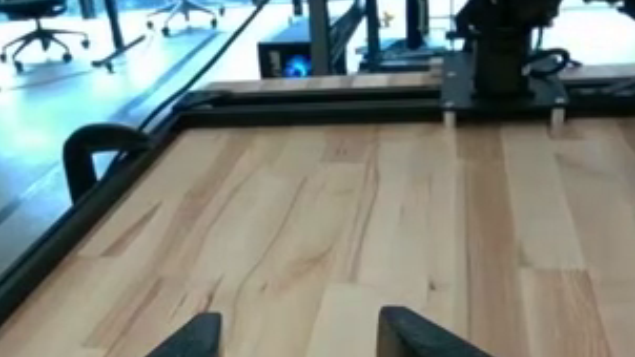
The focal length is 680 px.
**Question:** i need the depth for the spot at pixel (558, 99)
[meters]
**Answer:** 0.743 meters.

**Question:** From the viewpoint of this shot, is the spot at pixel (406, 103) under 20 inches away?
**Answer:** No.

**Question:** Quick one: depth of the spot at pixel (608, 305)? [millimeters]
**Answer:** 453 millimeters.

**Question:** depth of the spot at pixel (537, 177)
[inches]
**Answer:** 24.9 inches.

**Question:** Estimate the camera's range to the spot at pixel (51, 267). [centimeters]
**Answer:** 53.5 centimeters.

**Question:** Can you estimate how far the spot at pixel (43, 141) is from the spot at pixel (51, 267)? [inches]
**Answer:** 117.4 inches.

